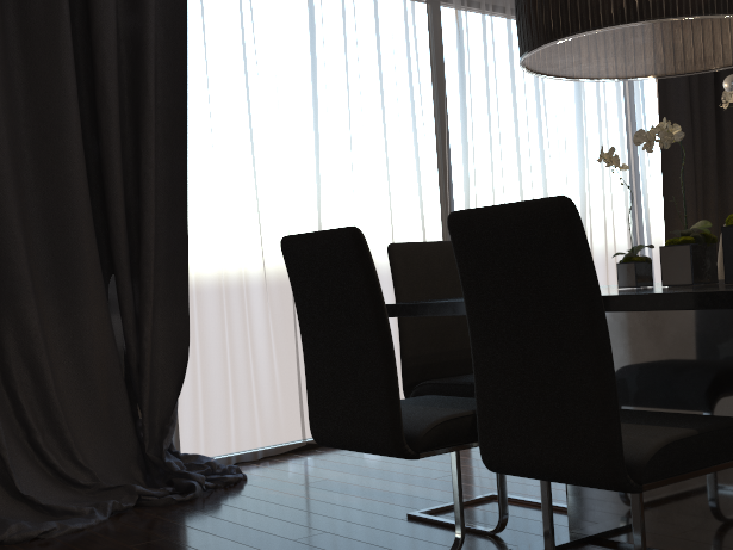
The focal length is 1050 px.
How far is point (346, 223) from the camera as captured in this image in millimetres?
5566

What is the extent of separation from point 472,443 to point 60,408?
2250mm

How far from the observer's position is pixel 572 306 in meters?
1.95

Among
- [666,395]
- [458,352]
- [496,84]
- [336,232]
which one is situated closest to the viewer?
[336,232]

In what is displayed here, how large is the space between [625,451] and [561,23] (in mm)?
1172

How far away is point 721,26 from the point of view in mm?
2623

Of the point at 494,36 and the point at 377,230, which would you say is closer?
the point at 377,230

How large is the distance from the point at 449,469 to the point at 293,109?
207 cm

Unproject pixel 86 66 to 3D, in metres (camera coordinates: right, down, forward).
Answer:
(-1.19, -0.89, 4.62)

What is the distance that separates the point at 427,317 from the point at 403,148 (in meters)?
2.37

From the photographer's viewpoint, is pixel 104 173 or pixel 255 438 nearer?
pixel 104 173

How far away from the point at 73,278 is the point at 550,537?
247cm

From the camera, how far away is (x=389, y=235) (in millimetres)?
5729

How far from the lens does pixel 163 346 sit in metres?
4.75

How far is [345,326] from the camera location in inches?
102

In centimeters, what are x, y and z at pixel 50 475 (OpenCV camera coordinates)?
(-124, 79, 425)

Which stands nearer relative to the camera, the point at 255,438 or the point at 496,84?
the point at 255,438

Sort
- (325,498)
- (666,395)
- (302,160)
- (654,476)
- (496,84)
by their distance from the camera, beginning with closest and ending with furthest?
1. (654,476)
2. (666,395)
3. (325,498)
4. (302,160)
5. (496,84)

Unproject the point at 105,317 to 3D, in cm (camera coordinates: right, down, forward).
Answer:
(-110, 18, 455)

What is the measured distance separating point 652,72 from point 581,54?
0.43 metres

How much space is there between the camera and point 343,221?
557cm

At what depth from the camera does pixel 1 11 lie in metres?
4.33

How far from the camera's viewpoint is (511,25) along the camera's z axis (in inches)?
258
